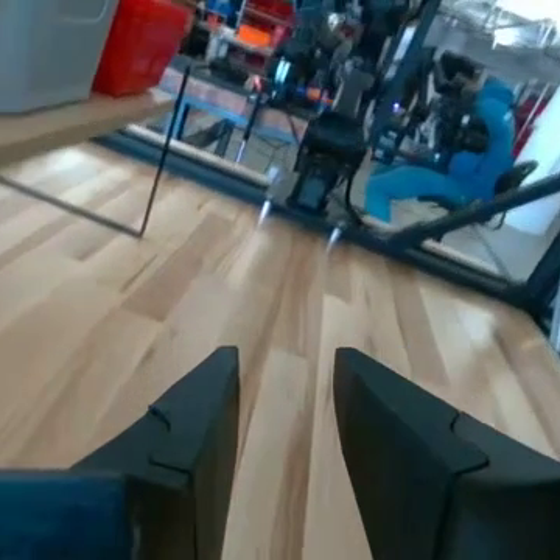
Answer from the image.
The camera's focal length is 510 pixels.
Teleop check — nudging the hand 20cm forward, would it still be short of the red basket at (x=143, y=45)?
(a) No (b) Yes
b
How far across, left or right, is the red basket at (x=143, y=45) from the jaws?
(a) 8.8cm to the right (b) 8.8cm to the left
b
